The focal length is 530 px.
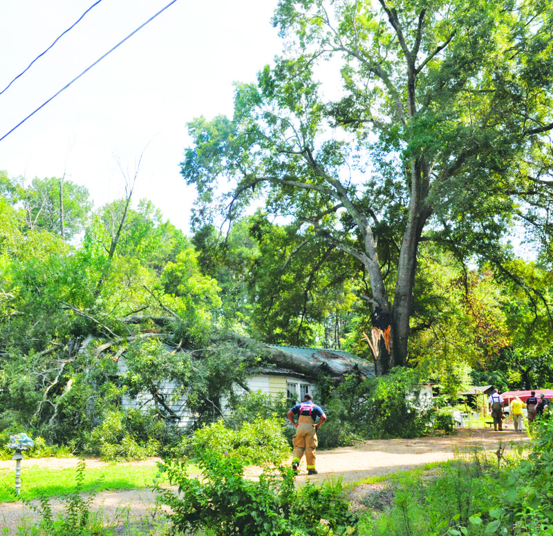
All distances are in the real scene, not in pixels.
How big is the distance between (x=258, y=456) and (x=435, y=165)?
49.4 ft

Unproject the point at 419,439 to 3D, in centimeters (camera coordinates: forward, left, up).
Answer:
(1867, -508, -608)

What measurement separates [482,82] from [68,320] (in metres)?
17.3

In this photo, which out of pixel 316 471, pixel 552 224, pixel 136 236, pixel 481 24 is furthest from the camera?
pixel 136 236

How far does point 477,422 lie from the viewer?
1486 inches

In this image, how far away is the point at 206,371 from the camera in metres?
15.8

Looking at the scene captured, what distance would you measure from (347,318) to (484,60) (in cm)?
3857

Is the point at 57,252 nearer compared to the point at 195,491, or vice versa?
the point at 195,491

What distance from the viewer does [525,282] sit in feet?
77.3

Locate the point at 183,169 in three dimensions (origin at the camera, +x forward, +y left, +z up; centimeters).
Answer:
(2289, 403, 427)

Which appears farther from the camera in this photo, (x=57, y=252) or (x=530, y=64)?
(x=57, y=252)

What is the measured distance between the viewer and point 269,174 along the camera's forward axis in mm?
25109

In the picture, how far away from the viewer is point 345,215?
86.8 ft

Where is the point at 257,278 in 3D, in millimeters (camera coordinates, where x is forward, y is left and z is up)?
(27781, 1001, -528)

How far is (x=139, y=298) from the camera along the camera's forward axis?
75.5 feet

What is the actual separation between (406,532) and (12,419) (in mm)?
12513

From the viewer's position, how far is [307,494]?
18.2 ft

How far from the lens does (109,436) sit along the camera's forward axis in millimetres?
13367

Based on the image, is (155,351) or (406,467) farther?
(155,351)

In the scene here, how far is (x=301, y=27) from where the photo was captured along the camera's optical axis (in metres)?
23.1

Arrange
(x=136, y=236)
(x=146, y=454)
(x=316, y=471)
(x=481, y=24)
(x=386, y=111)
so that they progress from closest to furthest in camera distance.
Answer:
(x=316, y=471)
(x=146, y=454)
(x=481, y=24)
(x=386, y=111)
(x=136, y=236)

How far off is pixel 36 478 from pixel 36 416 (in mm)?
4834

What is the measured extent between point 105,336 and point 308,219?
456 inches
